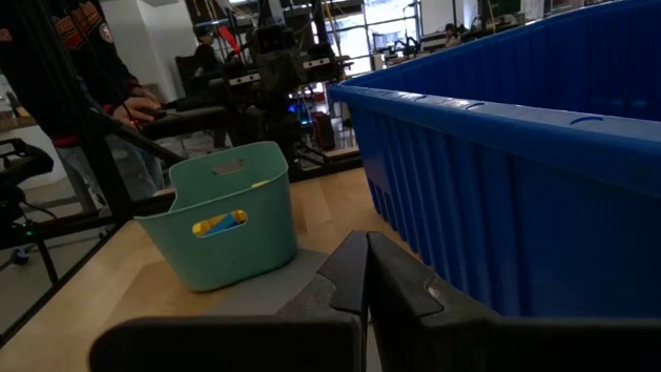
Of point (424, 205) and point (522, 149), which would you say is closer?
point (522, 149)

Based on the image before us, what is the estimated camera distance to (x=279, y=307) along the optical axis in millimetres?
369

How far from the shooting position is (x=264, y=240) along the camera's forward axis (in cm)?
41.2

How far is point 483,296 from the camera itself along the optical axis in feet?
0.811

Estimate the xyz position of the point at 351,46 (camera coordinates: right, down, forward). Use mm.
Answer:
(274, -1808, 4420)

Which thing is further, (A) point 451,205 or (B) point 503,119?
(A) point 451,205

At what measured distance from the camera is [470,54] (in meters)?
0.543

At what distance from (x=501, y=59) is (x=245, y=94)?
1.410 feet

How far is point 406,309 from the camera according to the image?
65 millimetres

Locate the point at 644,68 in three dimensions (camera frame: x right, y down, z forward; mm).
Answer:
(417, -155, 443)

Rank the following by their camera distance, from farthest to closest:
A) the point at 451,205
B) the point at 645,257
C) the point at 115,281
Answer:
the point at 115,281 > the point at 451,205 > the point at 645,257

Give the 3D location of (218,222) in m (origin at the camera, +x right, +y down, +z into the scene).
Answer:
(-0.132, 0.043, 0.402)

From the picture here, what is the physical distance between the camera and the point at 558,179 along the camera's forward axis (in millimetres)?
141

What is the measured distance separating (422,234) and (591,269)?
19.8cm

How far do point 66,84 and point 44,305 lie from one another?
0.385 metres

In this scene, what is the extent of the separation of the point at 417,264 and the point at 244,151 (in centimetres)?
51.3

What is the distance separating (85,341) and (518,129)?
1.571ft

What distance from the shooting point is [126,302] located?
0.448 meters

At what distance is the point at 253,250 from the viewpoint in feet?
1.355

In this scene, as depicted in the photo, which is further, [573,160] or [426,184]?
[426,184]

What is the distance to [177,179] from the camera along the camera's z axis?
0.547 meters

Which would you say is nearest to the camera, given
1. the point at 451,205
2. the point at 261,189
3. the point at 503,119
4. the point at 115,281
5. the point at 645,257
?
the point at 645,257

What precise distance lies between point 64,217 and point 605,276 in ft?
3.420
